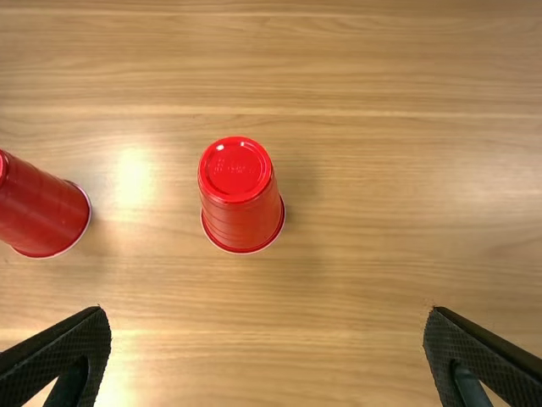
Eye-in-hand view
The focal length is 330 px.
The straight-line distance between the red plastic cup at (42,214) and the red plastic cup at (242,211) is 20.6 centimetres.
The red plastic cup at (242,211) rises 11.4 centimetres from the work surface.
